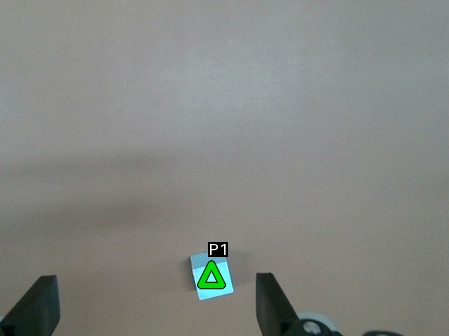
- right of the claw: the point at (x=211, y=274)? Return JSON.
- {"answer": true}
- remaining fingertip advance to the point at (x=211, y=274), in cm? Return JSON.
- {"answer_cm": 39.5}
